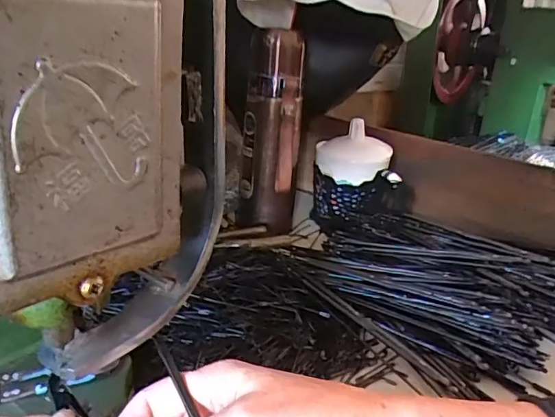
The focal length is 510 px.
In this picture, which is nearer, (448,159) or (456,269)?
(456,269)

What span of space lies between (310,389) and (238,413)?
3.6 centimetres

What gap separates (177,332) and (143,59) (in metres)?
0.248

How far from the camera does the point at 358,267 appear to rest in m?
0.480

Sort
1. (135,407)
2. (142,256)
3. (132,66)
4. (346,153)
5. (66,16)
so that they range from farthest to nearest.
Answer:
(346,153) → (135,407) → (142,256) → (132,66) → (66,16)

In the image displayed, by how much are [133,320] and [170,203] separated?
0.079 metres

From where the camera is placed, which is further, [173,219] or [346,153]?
[346,153]

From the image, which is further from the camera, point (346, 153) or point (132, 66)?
point (346, 153)

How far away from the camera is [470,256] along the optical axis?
0.493m

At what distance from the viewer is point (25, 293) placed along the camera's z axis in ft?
0.599

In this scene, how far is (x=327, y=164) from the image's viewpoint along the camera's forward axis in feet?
2.030

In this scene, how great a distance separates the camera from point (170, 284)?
0.896 feet

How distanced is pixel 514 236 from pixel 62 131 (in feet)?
1.740

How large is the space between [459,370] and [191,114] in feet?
0.926

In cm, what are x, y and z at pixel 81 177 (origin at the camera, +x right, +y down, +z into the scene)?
(-6.9, -1.1, 18.1)

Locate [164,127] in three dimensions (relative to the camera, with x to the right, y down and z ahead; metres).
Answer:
(-0.045, -0.033, 0.206)

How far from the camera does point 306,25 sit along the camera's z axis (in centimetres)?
57.3

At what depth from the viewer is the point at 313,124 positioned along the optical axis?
758 millimetres

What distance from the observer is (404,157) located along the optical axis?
63.6 centimetres

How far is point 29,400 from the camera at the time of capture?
0.990 feet

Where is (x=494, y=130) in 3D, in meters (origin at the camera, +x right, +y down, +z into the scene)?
(0.453, -0.163, 1.068)

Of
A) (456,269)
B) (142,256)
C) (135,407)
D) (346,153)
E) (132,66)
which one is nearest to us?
(132,66)

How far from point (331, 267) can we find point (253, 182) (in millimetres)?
163
